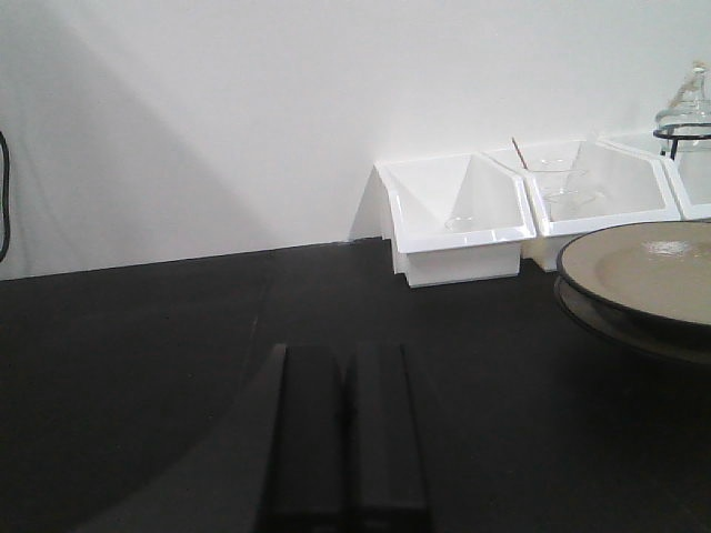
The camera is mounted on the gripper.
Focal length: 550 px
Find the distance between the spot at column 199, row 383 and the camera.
50.4 centimetres

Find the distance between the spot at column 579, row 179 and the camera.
79.0 centimetres

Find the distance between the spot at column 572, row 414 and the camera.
40.5 centimetres

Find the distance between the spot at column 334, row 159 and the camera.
80.8 centimetres

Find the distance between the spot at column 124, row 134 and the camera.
78.5 centimetres

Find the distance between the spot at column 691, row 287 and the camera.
47.1 centimetres

